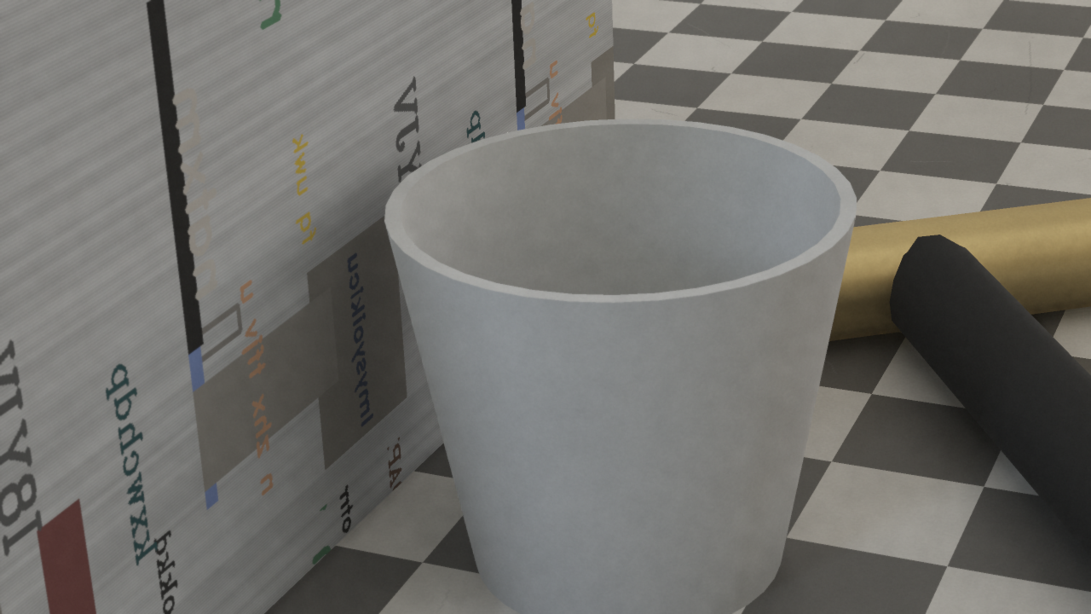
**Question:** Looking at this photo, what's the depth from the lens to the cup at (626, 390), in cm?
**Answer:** 38.6 cm.

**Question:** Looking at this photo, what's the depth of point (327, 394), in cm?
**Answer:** 44.0 cm.

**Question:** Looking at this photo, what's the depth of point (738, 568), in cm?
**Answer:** 42.0 cm.

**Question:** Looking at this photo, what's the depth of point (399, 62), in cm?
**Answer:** 44.5 cm.

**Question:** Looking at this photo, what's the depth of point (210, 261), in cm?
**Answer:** 39.4 cm.

